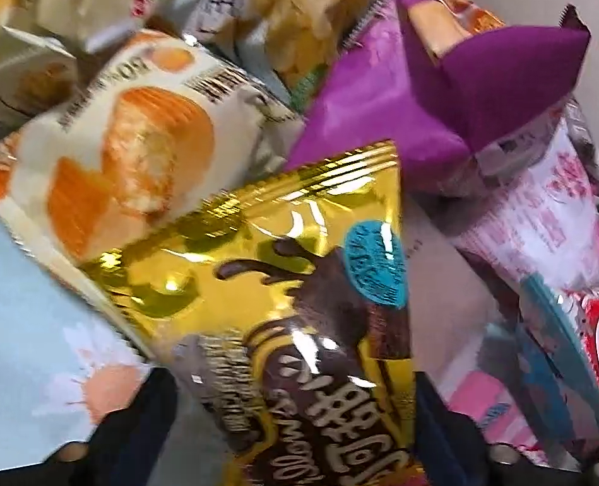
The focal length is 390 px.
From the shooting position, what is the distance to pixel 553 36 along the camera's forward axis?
8.0cm

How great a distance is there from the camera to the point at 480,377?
14.9 cm

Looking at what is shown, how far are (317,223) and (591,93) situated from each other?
3.013 ft

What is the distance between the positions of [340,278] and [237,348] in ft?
0.10

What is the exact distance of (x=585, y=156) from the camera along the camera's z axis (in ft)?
0.57

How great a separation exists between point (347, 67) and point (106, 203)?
93 millimetres

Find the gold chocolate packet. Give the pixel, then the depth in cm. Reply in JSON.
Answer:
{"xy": [292, 343], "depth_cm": 8.9}

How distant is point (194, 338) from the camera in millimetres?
90

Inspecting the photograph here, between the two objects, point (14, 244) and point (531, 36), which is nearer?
point (531, 36)

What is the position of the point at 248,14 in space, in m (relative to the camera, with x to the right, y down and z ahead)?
(-0.022, -0.105, 0.155)

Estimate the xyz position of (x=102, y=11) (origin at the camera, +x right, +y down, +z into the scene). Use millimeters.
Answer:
(-72, -90, 113)

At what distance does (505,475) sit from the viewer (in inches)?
2.33

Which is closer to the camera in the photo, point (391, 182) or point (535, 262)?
point (391, 182)

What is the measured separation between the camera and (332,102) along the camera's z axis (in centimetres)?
12.8

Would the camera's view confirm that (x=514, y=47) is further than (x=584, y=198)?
No

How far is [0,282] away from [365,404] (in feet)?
0.46

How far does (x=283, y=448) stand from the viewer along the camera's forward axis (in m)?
0.09

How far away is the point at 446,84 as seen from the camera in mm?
109
